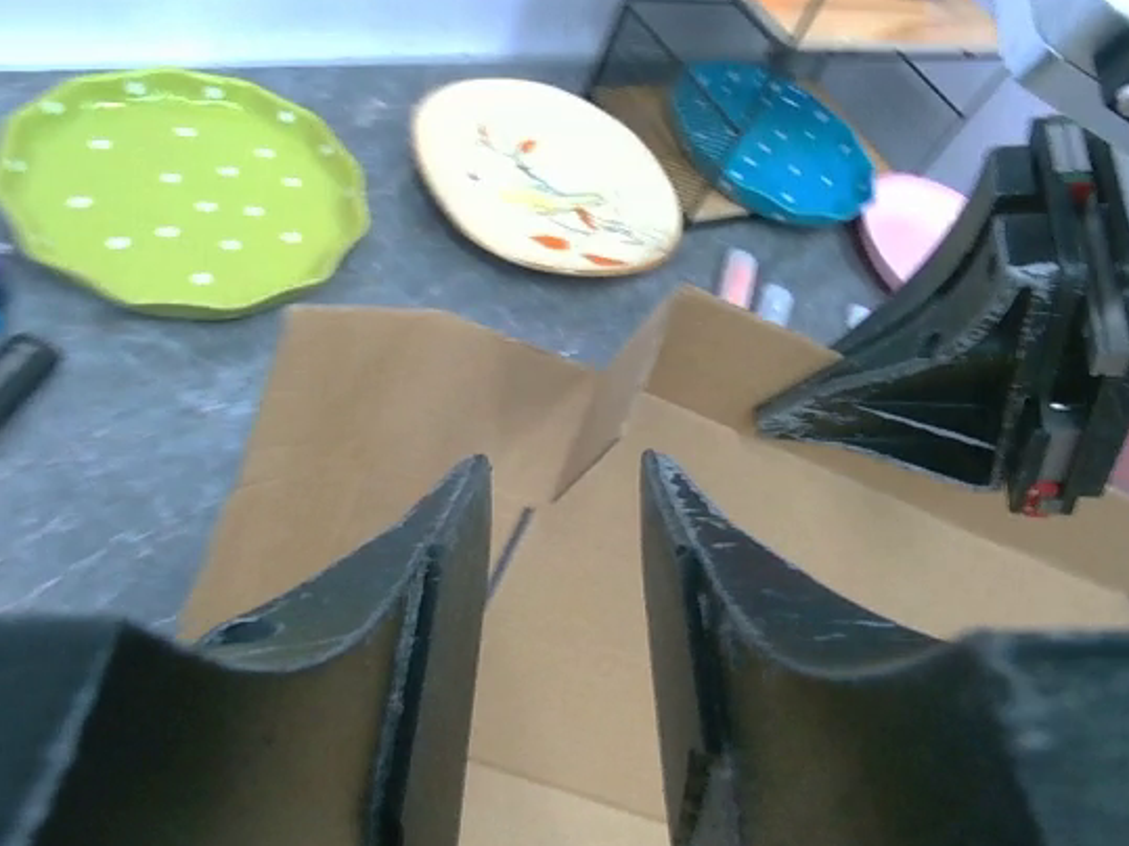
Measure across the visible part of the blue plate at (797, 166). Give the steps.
Physical size: about 18.6 cm
Edges: (681, 79), (857, 211)
Size in pixels = sqrt((857 - 681)^2 + (211 - 79)^2) = 220 px
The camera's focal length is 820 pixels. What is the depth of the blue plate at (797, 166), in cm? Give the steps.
Depth = focal length * physical size / size in pixels = 820 * 18.6 / 220 = 69.3 cm
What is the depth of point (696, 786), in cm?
7.5
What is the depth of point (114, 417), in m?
0.390
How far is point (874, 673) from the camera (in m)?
0.039
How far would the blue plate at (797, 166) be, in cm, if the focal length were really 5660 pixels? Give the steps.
Depth = focal length * physical size / size in pixels = 5660 * 18.6 / 220 = 478.5 cm
